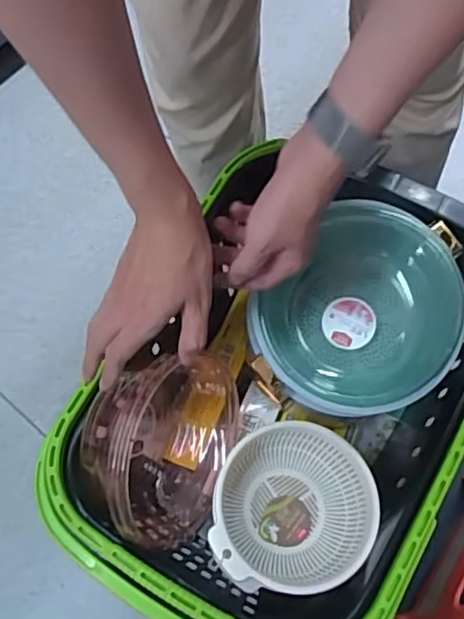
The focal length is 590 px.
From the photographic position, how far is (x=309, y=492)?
666 millimetres

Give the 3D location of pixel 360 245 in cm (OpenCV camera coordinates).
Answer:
(15.1, -7.4, 69.8)

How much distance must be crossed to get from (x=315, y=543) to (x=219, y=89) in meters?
0.514

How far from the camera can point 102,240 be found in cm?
116.9

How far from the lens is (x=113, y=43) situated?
37.8 centimetres

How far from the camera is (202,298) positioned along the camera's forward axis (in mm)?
504

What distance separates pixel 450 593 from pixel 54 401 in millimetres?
713

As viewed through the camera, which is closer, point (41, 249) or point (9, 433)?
point (9, 433)

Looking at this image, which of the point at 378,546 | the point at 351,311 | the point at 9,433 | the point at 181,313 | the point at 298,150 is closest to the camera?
the point at 298,150

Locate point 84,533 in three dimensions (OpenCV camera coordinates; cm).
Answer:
(-14.0, 21.3, 55.3)

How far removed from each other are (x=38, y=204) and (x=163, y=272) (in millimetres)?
800

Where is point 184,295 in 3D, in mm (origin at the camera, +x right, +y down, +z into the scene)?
(-40, -11, 496)

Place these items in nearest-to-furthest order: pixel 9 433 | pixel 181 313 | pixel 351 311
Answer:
pixel 181 313
pixel 351 311
pixel 9 433

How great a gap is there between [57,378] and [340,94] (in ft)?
2.631

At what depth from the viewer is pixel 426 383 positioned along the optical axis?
0.597 meters

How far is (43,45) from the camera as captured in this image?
1.147 feet

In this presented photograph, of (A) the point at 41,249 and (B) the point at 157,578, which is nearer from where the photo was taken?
(B) the point at 157,578

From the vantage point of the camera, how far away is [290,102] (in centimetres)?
138.6

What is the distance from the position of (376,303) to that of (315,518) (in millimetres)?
256

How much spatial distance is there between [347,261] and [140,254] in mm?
296

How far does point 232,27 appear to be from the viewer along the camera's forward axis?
2.025 ft

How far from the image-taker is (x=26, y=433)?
3.371 feet

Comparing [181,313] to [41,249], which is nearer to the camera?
[181,313]
